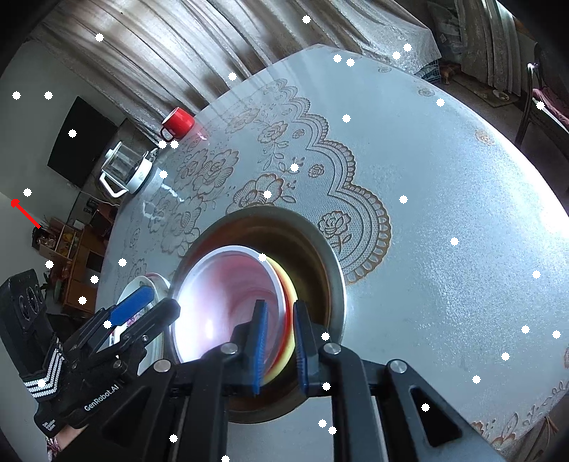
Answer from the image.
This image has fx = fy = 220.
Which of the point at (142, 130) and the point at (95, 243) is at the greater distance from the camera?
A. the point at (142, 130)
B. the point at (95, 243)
B

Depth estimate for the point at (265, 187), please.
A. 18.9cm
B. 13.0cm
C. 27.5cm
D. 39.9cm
C

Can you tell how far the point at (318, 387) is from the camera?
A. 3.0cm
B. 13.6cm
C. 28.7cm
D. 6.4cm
D

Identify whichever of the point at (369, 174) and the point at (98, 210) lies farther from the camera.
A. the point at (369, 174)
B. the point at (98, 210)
B

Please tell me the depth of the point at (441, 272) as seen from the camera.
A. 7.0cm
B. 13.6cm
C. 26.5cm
B

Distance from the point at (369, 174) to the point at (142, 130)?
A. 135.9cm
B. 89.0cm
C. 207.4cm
C

